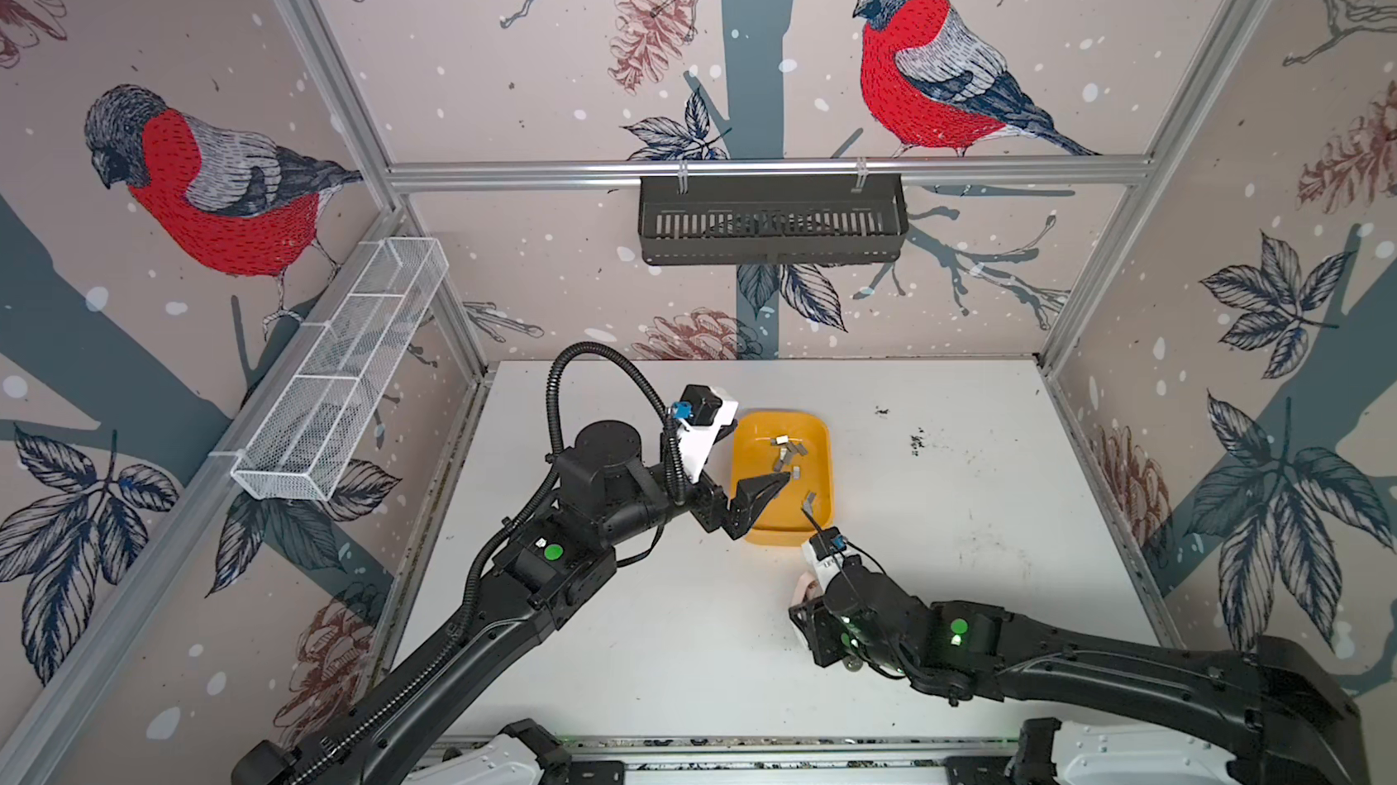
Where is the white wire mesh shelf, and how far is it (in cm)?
(392, 278), 92.9 cm
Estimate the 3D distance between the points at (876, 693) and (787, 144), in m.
0.83
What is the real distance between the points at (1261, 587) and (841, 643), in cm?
55.3
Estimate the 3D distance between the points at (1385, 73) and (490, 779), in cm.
110.9
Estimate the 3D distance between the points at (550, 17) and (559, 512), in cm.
68.5
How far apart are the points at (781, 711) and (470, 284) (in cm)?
90.6
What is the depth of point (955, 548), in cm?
97.0
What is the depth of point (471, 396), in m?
1.26
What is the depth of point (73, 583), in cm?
52.1
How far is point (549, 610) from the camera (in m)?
0.49
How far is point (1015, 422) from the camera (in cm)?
114.2
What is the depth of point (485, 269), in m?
1.11
